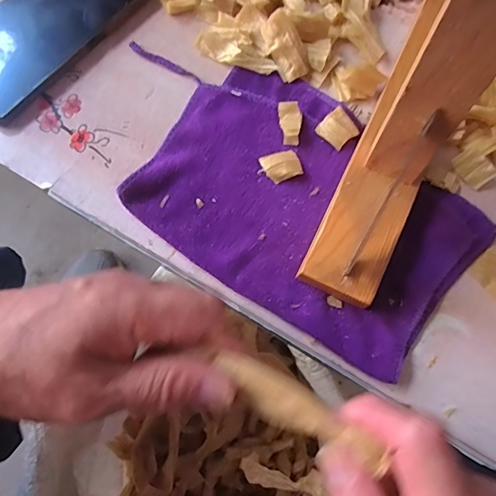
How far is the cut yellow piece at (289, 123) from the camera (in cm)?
30.4
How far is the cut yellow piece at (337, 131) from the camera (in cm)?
30.4
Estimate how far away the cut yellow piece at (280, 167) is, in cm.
29.5
